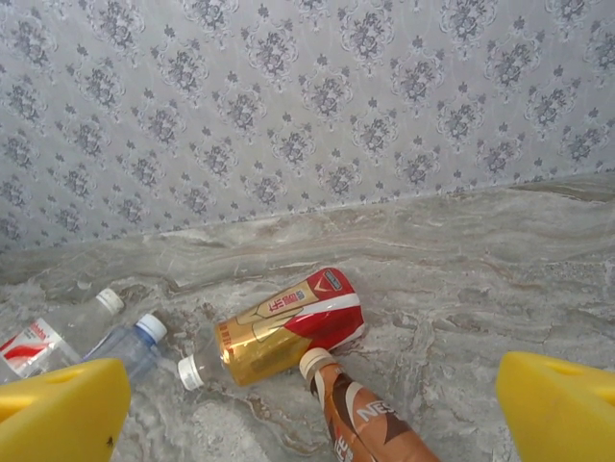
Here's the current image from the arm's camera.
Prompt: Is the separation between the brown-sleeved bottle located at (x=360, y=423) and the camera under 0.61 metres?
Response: Yes

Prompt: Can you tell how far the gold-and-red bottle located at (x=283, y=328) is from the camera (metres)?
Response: Approx. 0.345 metres

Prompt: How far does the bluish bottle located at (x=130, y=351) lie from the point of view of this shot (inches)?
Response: Approx. 15.3 inches

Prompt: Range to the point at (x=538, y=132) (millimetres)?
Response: Approx. 516 millimetres

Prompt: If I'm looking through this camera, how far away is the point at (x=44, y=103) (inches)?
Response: Approx. 19.8 inches

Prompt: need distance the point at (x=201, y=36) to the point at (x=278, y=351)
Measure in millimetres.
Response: Approx. 374 millimetres

